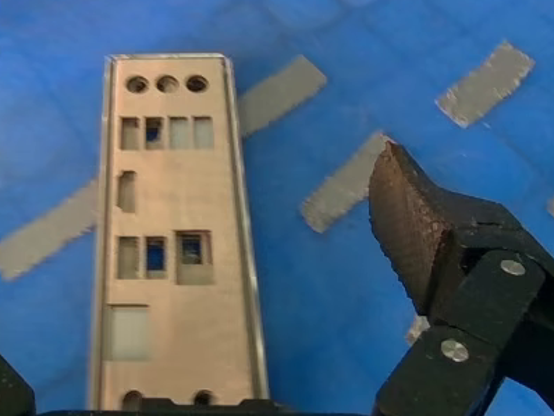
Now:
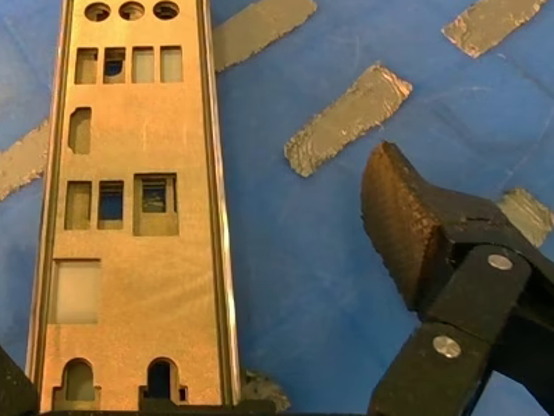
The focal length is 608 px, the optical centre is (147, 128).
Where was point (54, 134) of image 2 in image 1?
[104, 194]
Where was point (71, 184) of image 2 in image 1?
[121, 239]
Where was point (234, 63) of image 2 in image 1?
[256, 130]
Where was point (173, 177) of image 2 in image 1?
[207, 233]
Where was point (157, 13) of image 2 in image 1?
[189, 86]
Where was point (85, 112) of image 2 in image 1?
[130, 175]
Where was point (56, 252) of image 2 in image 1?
[110, 298]
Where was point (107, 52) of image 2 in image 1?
[147, 121]
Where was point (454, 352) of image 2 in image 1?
on the gripper
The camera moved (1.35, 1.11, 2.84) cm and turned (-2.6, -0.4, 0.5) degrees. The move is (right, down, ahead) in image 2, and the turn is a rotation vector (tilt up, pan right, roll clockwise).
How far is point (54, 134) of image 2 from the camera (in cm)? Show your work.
In image 1: (104, 194)
Lens distortion: small
Corrected for the turn = (104, 194) rotated by (2.6, 0.4, -0.5) degrees = (109, 167)
Shift in x = 109 − 54 = 55 px
Pixels from centre = 109 − 147 = -38 px
Depth = (focal length × move right − pixels from centre × move ahead) / shift = (608 × 1.35 − (-38) × 2.84) / 55 = (820.8 − (-107.92)) / 55 = 928.72 / 55 = 16.9 cm
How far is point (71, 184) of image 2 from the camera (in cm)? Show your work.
In image 1: (121, 239)
Lens distortion: small
Corrected for the turn = (121, 239) rotated by (2.6, 0.4, -0.5) degrees = (126, 211)
Shift in x = 126 − 71 = 55 px
Pixels from centre = 126 − 147 = -21 px
Depth = (focal length × move right − pixels from centre × move ahead) / shift = (608 × 1.35 − (-21) × 2.84) / 55 = (820.8 − (-59.64)) / 55 = 880.44 / 55 = 16.0 cm
